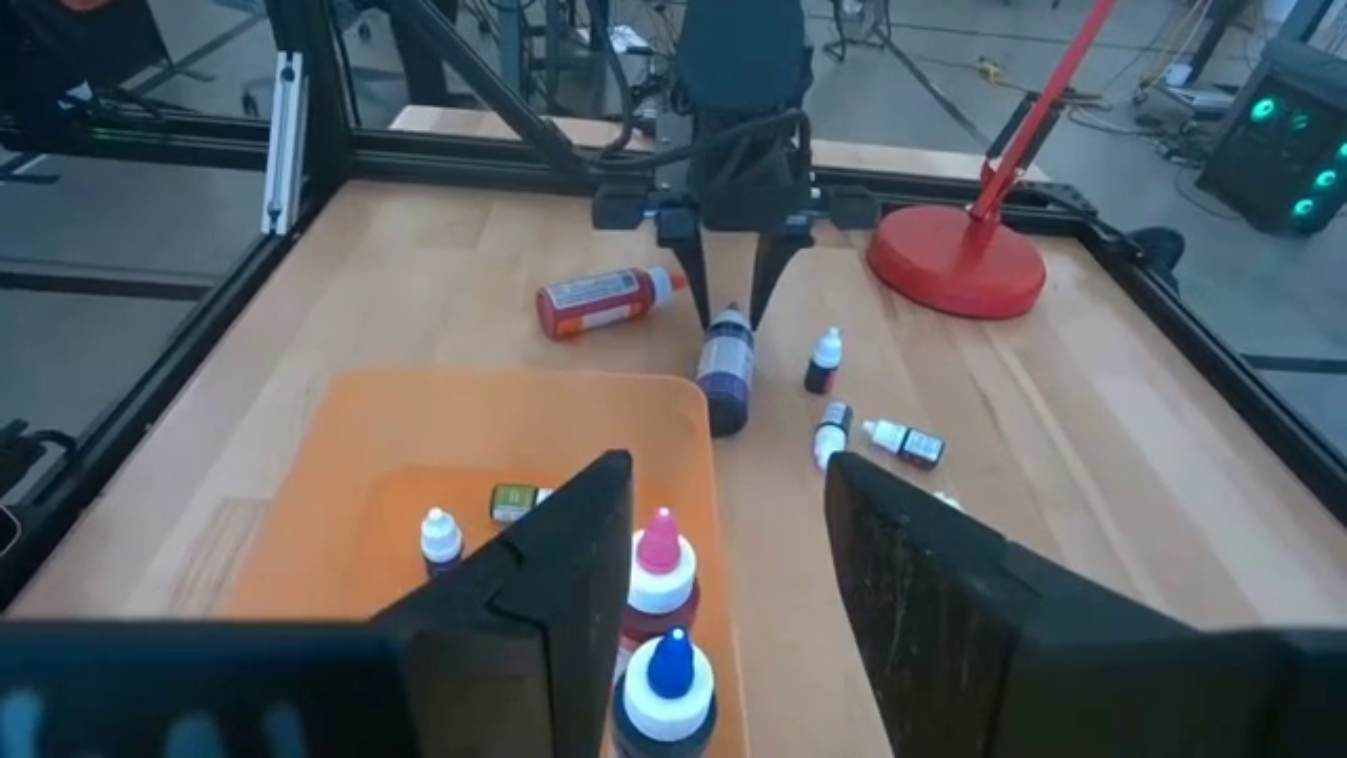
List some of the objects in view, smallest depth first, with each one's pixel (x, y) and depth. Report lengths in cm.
1. bottle with blue cap: [664, 704]; 20.3 cm
2. bottle with pink cap: [664, 586]; 23.3 cm
3. orange tray: [384, 447]; 37.1 cm
4. red bottle: [569, 308]; 46.2 cm
5. red round stand: [943, 260]; 56.4 cm

